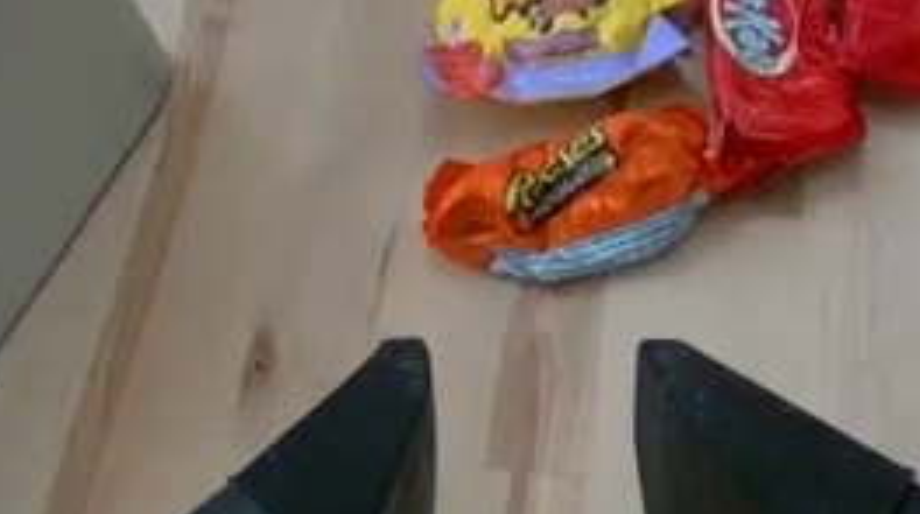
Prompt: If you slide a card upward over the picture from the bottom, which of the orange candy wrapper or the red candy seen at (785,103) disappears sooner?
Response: the orange candy wrapper

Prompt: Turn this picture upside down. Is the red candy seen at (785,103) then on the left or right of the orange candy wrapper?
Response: left

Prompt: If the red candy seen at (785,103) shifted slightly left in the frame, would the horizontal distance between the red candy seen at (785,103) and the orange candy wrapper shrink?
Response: yes

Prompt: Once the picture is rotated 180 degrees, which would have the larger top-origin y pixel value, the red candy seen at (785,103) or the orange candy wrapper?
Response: the red candy

